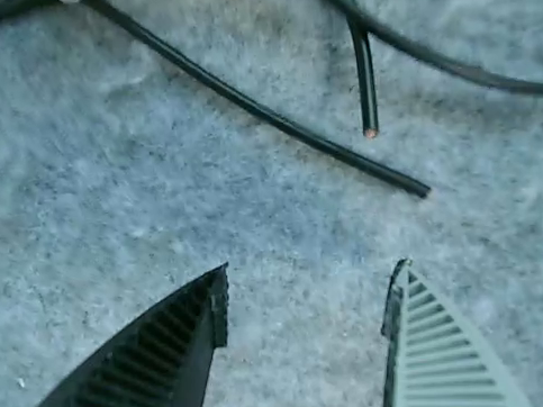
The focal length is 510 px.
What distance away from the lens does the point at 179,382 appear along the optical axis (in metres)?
0.095

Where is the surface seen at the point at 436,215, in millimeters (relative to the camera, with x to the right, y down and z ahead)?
(62, 4, 194)

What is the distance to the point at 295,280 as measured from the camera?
0.196 metres

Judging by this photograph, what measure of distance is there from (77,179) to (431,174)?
0.137m

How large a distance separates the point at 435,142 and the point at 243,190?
0.245 feet

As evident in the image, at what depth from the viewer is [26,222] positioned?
19.9 centimetres

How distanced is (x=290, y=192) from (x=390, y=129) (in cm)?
4.5

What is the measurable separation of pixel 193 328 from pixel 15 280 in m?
0.122

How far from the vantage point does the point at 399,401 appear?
87 millimetres

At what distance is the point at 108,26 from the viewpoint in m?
0.200

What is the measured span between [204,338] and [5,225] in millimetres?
126

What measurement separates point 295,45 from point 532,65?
0.284 feet

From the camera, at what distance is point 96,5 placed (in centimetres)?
19.9

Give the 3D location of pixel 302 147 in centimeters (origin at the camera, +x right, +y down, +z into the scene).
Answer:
(1.2, -2.1, 19.5)

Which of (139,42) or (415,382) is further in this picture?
(139,42)

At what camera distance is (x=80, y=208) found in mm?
198

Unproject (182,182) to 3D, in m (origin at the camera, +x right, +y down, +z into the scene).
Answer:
(-0.035, -0.008, 0.197)

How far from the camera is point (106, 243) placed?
19.7 centimetres

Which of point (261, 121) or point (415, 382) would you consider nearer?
point (415, 382)

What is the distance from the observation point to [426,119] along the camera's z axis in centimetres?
19.4
